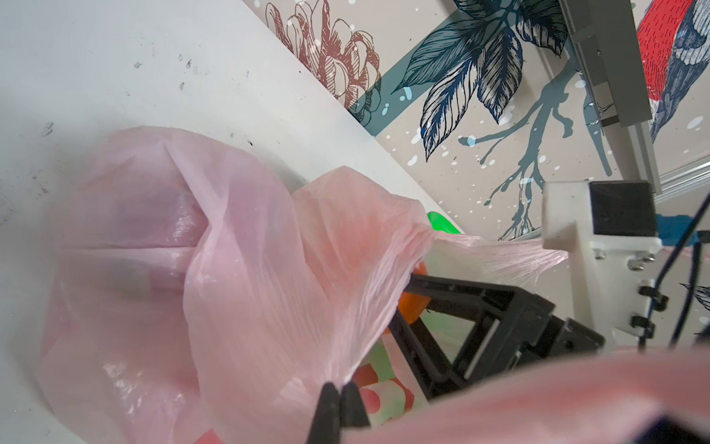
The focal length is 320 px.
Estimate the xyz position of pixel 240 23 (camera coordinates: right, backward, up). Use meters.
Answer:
(-0.167, -0.445, 0.268)

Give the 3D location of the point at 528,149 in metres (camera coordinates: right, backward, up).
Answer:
(0.396, -0.751, 0.155)

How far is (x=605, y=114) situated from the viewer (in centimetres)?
50.8

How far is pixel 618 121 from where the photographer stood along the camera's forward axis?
1.675 feet

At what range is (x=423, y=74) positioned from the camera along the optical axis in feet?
1.99

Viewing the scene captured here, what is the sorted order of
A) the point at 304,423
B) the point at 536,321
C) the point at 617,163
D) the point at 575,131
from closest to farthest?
the point at 304,423
the point at 536,321
the point at 575,131
the point at 617,163

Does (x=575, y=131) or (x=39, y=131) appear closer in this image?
(x=39, y=131)

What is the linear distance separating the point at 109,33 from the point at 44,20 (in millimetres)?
47

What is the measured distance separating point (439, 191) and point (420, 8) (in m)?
0.41

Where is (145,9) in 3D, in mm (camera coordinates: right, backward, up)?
(-217, -310, 204)

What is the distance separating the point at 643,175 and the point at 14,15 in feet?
3.43

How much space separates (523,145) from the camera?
742 mm

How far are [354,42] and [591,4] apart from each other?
1.084 feet

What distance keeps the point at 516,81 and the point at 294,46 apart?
0.43m

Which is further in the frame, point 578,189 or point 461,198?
point 461,198

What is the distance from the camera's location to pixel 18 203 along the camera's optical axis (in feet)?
0.56

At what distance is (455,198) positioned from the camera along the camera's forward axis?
2.795ft

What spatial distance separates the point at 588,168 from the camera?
2.616ft

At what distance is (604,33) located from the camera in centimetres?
40.4

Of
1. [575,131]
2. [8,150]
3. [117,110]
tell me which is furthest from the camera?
[575,131]

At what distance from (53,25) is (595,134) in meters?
0.91

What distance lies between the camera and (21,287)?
0.523ft

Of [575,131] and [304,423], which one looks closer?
[304,423]
